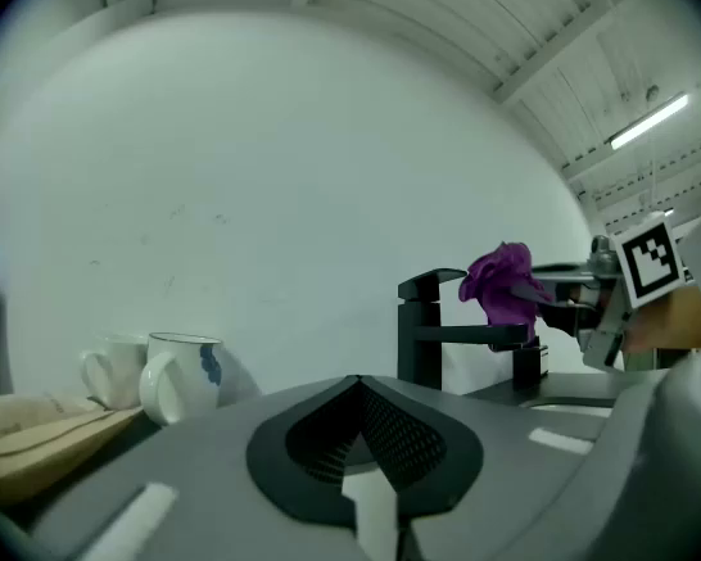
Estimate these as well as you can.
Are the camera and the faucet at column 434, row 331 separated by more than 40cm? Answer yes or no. no
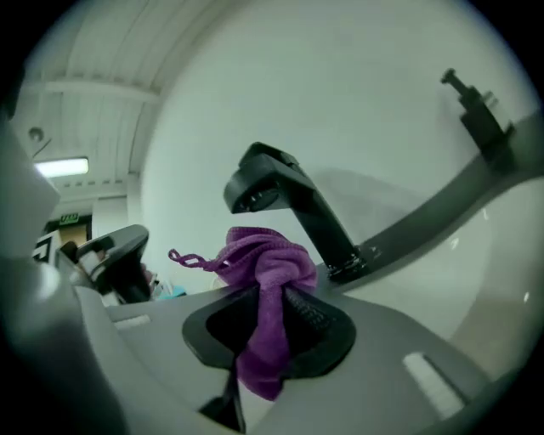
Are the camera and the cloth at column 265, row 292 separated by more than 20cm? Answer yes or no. no
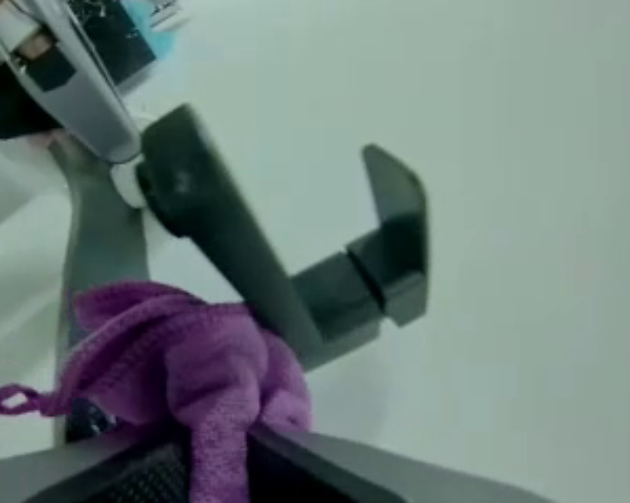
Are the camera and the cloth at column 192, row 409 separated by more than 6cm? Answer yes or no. yes
